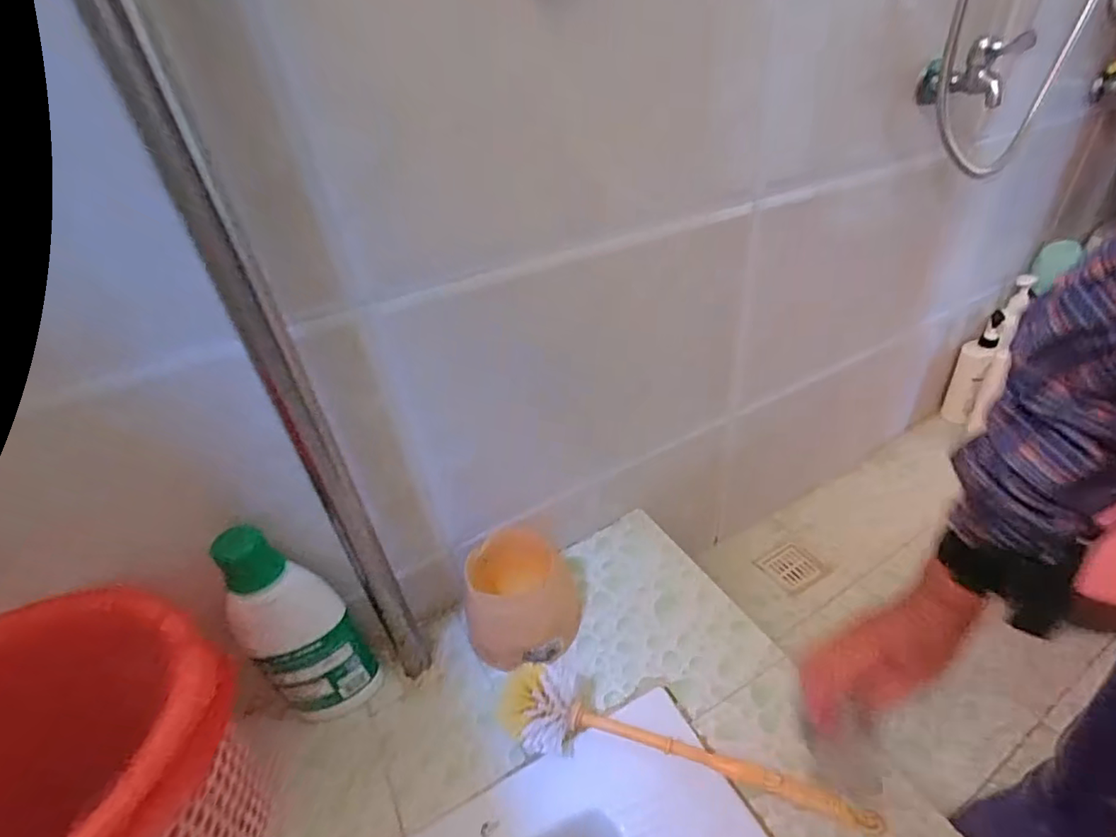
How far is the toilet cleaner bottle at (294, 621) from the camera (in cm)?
53.2
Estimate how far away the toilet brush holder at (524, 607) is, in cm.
64.4
